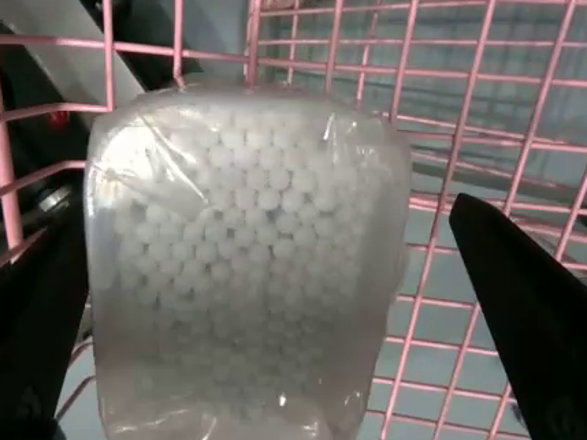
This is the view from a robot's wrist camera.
Question: The point at (86, 26) is how far from the camera? Answer in inches. Answer in JSON.
Answer: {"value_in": 20.0}

Question: Need depth of the point at (236, 336) from the camera. Answer in inches. Answer in JSON.
Answer: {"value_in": 4.1}

Question: Is the distance from the camera to the point at (229, 425) greater than the distance to the point at (75, 64)? Answer in JSON.
Answer: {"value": false}

Question: Estimate depth: the point at (240, 327). Answer in inches. Answer in JSON.
Answer: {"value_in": 4.1}

Question: Give the depth of the point at (164, 287) relative to the camera. Answer in inches. Answer in JSON.
Answer: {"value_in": 3.8}

